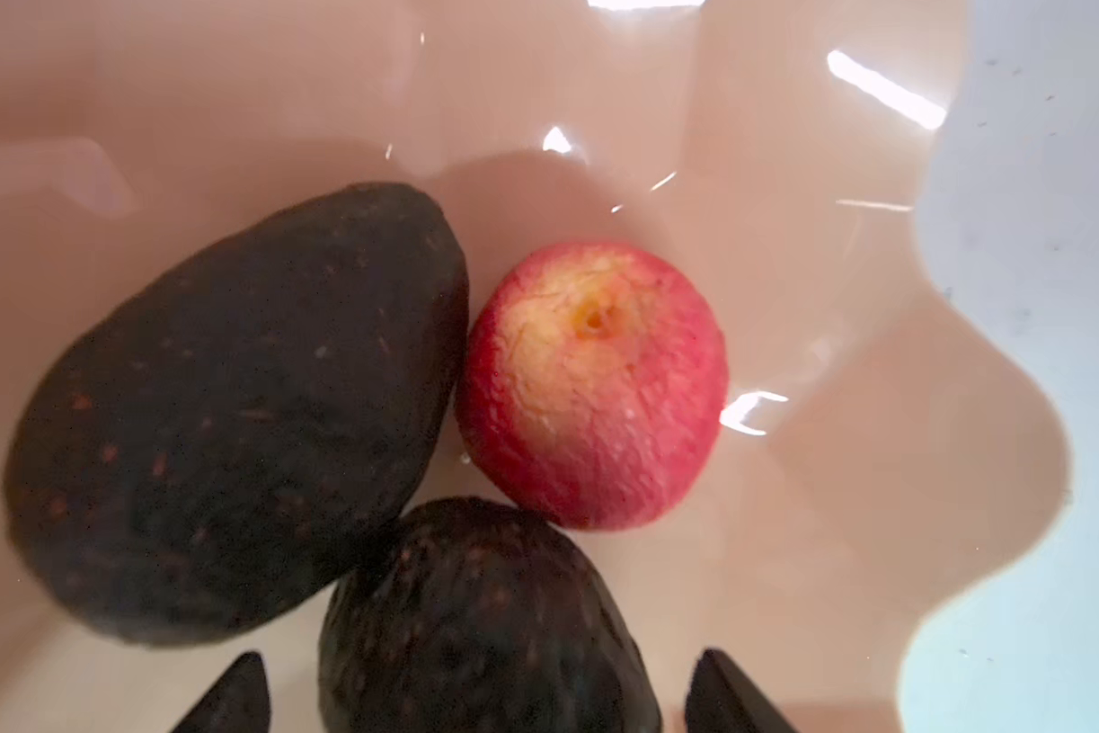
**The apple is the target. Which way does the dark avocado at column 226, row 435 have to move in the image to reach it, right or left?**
right

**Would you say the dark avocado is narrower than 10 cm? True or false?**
true

